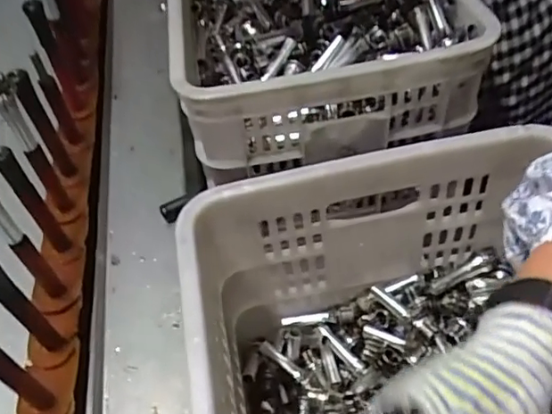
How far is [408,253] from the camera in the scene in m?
0.61

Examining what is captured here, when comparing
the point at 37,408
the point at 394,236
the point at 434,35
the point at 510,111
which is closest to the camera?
the point at 37,408

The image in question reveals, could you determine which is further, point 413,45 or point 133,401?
point 413,45

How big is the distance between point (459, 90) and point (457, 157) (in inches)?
6.72

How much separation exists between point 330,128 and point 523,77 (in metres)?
0.30

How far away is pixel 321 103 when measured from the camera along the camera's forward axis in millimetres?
614

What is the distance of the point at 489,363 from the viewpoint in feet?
0.90

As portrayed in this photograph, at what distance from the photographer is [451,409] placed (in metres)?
0.26

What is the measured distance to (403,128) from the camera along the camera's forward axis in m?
0.66

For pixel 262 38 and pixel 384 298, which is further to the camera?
pixel 262 38

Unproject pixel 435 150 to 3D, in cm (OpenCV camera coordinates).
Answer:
(13.9, -4.9, 48.6)

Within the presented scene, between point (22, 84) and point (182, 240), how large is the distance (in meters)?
0.26

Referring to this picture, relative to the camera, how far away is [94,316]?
0.55 metres

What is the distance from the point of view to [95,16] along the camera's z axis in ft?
3.05

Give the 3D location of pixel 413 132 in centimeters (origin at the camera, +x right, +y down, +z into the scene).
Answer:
(16.4, -8.9, 66.5)

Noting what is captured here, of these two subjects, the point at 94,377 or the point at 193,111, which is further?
the point at 193,111

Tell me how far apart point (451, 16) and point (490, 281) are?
0.32 meters

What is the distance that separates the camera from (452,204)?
551mm

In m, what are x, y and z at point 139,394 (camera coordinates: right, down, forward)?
(-0.120, 0.165, 0.494)

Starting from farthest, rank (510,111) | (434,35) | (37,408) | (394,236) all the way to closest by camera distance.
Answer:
(510,111) > (434,35) > (394,236) > (37,408)

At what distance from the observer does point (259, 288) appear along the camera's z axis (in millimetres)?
609

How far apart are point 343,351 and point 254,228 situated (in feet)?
0.63

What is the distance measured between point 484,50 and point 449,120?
10.0 cm
